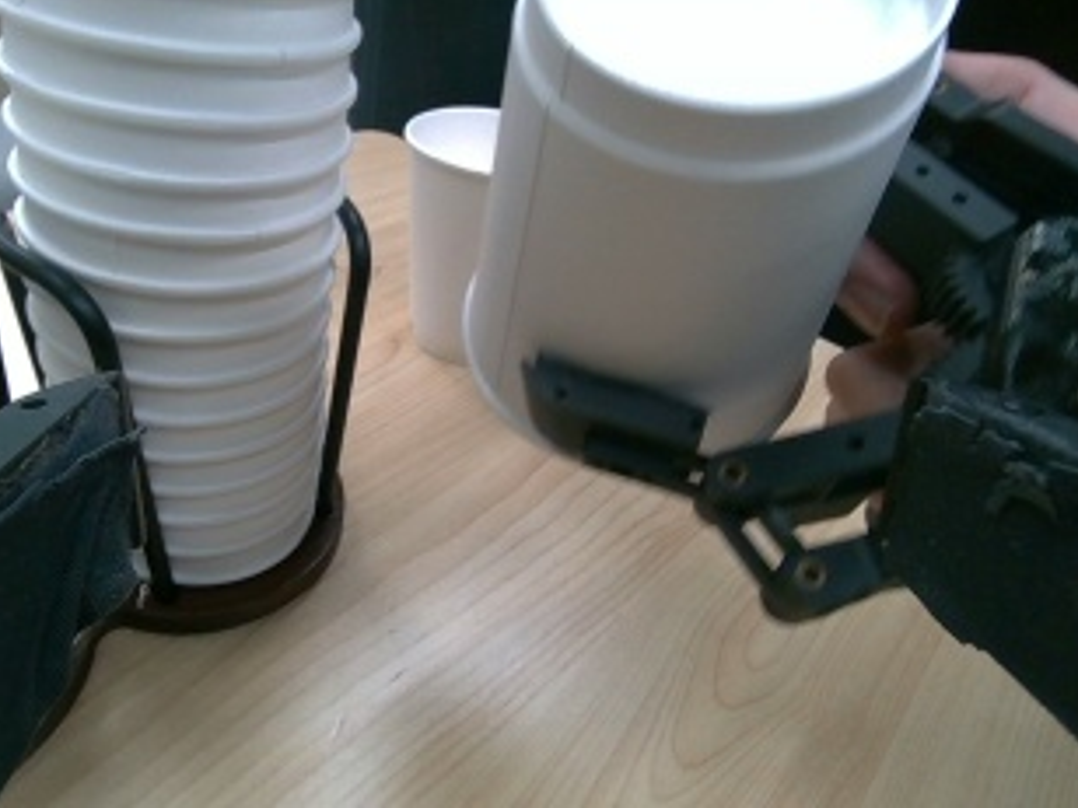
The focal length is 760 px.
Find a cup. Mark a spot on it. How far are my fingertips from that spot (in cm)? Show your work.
Where the fingertips would meet: at (495, 439), depth ≈ 11.4 cm
Cup: at (449, 134), depth ≈ 38.0 cm
Forward = object depth - fingertip depth = 38.0 - 11.4 = 26.6 cm
Right of the fingertips ≈ 0.0 cm
Down from the fingertips ≈ -13.5 cm
Straight-line distance = √(forward² + right² + down²) = √(26.6² + 0.0² + (-13.5)²) = 29.8 cm
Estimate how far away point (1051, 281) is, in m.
0.133
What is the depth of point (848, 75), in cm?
11.3
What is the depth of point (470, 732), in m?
0.238
